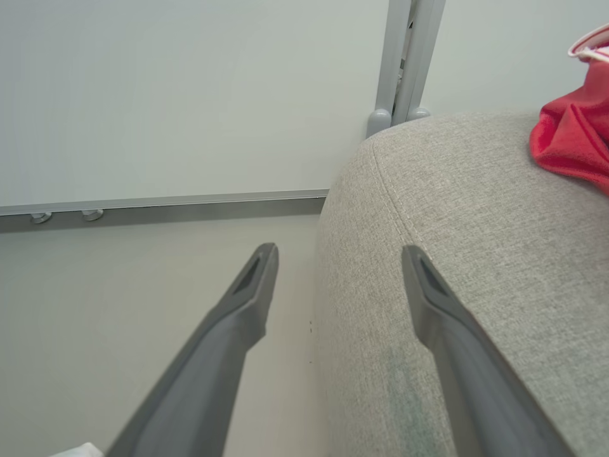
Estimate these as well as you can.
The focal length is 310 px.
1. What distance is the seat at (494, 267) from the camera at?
5.2 inches
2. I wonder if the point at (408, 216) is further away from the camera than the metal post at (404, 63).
No
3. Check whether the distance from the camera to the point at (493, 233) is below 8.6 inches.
Yes
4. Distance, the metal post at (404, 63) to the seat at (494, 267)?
16.5 inches
